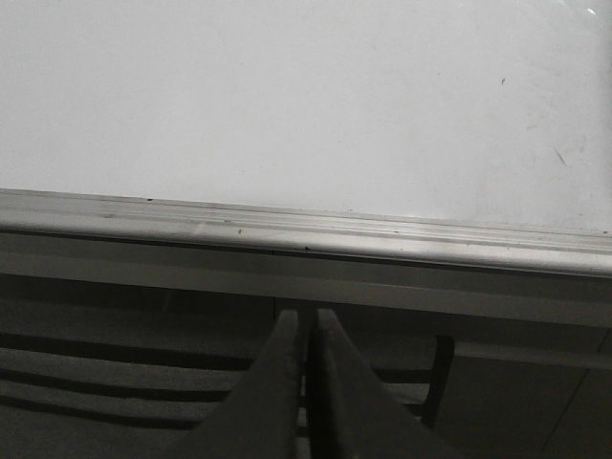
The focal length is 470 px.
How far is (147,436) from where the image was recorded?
413 millimetres

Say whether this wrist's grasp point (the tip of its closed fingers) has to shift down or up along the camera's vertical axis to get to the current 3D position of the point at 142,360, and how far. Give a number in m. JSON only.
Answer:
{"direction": "down", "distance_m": 0.074}

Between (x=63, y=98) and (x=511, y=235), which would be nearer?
(x=511, y=235)

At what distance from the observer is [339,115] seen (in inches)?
9.25

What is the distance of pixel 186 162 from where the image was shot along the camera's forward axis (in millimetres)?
242

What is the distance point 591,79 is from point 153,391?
0.35 metres

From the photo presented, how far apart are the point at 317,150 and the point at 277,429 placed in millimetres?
180

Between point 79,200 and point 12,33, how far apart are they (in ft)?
0.32

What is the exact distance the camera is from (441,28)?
231 millimetres

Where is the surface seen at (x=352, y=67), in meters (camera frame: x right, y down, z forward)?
(0.023, -0.071, 0.235)

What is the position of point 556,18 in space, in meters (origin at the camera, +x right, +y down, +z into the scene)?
(0.118, -0.091, 0.225)

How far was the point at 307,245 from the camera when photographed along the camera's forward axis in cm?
23.1

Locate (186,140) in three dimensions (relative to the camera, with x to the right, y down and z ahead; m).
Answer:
(-0.061, -0.036, 0.242)

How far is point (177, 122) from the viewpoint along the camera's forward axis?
24.3 cm

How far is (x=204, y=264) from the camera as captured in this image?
0.24m

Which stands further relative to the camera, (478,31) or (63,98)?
(63,98)

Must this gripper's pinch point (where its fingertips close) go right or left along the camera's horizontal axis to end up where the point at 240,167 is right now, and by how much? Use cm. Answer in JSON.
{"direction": "left", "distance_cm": 3.3}

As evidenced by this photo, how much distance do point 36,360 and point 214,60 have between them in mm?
267

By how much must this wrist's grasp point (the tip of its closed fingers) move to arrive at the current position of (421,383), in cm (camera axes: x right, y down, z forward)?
(8.3, 9.2, 22.5)

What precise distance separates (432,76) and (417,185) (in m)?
0.05

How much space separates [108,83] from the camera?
24.7cm

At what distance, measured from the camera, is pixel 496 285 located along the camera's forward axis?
23.0 cm

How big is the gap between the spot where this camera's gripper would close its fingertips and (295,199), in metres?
0.13

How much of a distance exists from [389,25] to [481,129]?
6.8cm

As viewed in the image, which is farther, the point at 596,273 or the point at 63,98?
the point at 63,98
